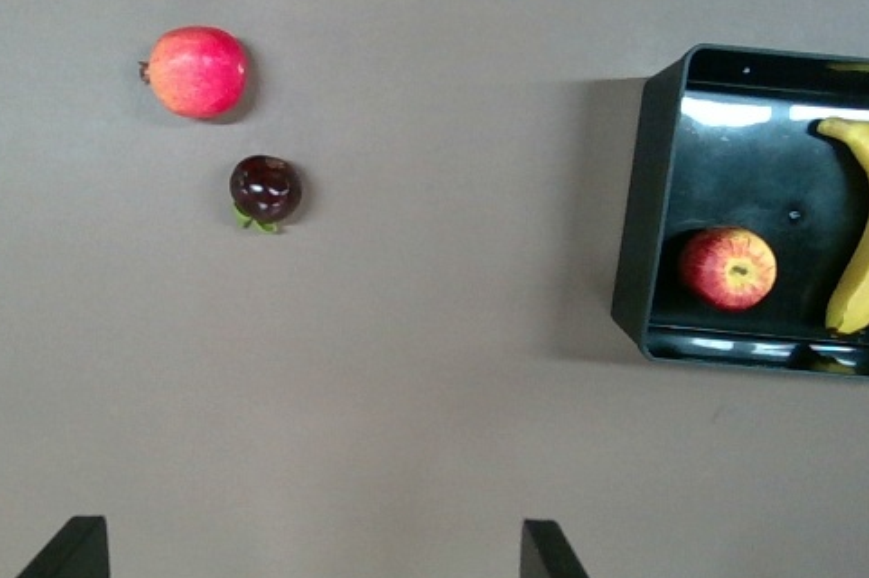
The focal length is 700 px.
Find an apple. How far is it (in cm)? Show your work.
Pixel: (727, 264)
Opposite edges: (695, 233), (761, 299)
Span in pixels = √((761 − 695)² + (299 − 233)²) = 93 px
Physical span ≈ 7.5 cm
Depth = focal length × physical span / span in pixels = 700 × 7.5 / 93 = 56.5 cm
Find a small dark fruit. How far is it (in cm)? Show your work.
Pixel: (266, 188)
Opposite edges: (265, 156), (265, 230)
Span in pixels = 230 − 156 = 74 px
Physical span ≈ 6.3 cm
Depth = focal length × physical span / span in pixels = 700 × 6.3 / 74 = 59.6 cm
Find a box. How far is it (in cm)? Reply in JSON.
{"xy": [732, 152], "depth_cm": 62.0}
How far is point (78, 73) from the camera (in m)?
0.623
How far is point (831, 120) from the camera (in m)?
0.607
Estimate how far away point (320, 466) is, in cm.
68.1
